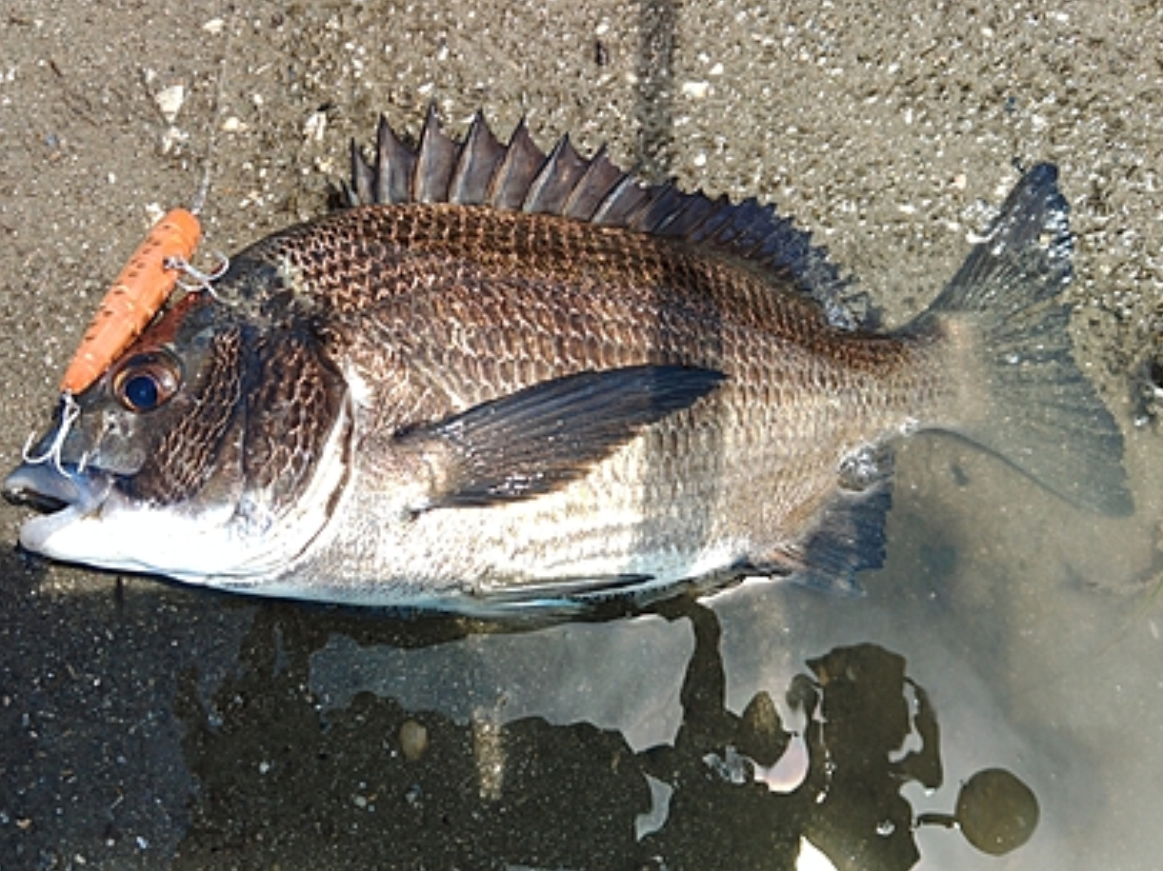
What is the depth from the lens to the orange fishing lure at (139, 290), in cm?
36.5
